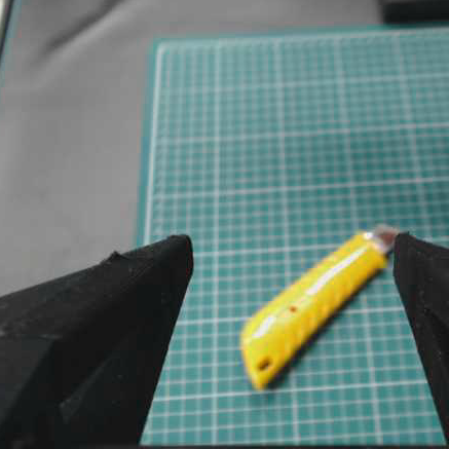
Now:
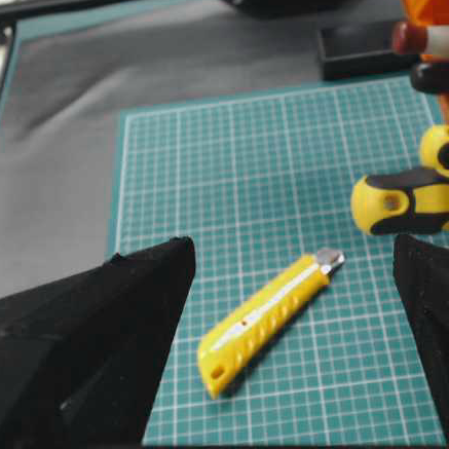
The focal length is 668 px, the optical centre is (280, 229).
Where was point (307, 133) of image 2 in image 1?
[363, 85]
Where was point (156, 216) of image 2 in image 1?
[193, 171]
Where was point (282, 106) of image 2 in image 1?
[335, 50]
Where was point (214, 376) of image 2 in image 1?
[260, 367]
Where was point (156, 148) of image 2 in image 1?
[192, 89]
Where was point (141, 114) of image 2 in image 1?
[174, 46]
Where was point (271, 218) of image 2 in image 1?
[322, 184]
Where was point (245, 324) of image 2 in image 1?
[294, 310]
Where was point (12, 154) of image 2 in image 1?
[27, 81]
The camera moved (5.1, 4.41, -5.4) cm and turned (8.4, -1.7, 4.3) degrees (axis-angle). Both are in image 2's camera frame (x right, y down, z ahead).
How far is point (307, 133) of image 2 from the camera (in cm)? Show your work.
Match in image 1: (363, 85)
Lens distortion: small
Corrected for the turn = (363, 85) rotated by (-8.4, 1.7, -4.3) degrees = (374, 178)
Shift in x = 374 - 307 = 67 px
Pixels from centre = 374 - 280 = 94 px
Depth = (focal length * move right - pixels from centre * move ahead) / shift = (668 * 5.1 - 94 * (-5.4)) / 67 = (3406.8 - (-507.6)) / 67 = 3914.4 / 67 = 58.4 cm
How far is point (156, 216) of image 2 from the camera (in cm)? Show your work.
Match in image 1: (193, 171)
Lens distortion: small
Corrected for the turn = (193, 171) rotated by (-8.4, 1.7, -4.3) degrees = (213, 275)
Shift in y = 275 - 216 = 59 px
Pixels from centre = 275 - 229 = 46 px
Depth = (focal length * move down - pixels from centre * move ahead) / shift = (668 * 4.41 - 46 * (-5.4)) / 59 = (2945.88 - (-248.4)) / 59 = 3194.28 / 59 = 54.1 cm
